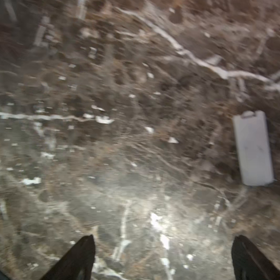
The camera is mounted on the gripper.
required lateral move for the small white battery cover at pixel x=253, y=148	right
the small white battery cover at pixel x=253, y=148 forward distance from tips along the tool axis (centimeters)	7.8
